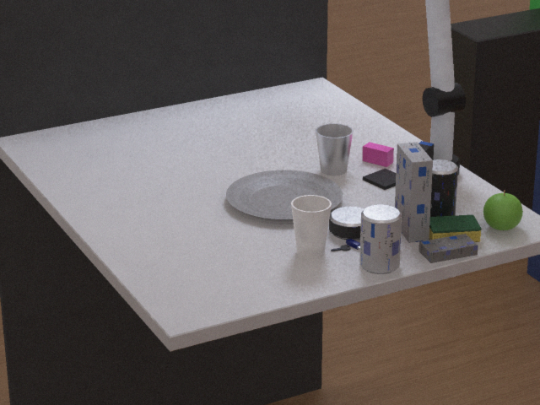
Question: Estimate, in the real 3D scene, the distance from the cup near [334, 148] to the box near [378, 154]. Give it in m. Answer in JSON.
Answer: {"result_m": 0.12}

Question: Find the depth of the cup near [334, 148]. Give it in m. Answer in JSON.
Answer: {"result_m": 3.04}

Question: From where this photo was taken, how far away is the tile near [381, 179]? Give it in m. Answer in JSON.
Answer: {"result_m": 3.04}

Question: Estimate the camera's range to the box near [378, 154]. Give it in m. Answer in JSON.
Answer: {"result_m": 3.11}

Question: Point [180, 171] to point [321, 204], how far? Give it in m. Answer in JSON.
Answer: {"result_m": 0.46}

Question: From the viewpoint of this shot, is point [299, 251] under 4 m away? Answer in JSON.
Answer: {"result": true}

